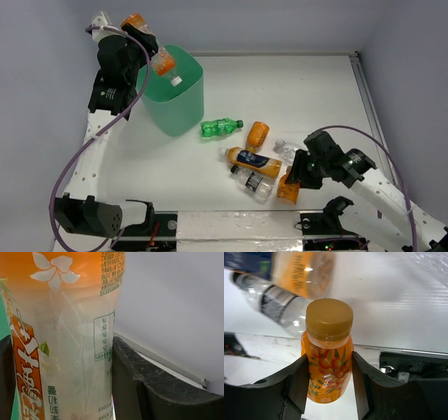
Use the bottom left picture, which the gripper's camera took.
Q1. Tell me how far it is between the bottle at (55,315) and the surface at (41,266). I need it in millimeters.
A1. Roughly 20 mm.

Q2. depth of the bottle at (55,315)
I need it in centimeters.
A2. Roughly 10.3 cm.

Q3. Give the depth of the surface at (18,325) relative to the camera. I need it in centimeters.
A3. Roughly 10.9 cm.

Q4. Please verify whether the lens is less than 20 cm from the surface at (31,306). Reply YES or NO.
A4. YES.

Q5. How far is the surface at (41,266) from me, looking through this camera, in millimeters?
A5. Roughly 93 mm.

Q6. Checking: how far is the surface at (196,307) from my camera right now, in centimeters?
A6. Roughly 68.2 cm.

